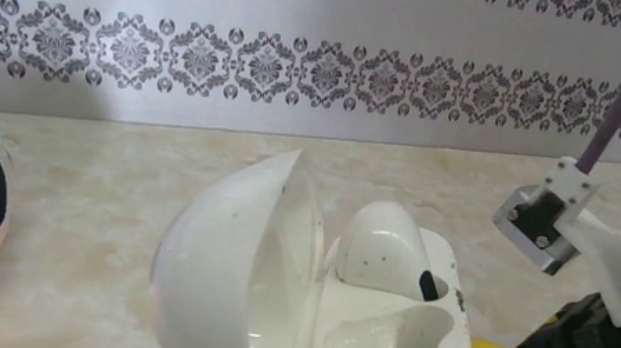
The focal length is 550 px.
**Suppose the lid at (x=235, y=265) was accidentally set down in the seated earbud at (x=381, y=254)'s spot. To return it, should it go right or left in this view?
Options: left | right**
left

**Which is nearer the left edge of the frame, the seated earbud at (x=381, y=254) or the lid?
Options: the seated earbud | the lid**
the lid

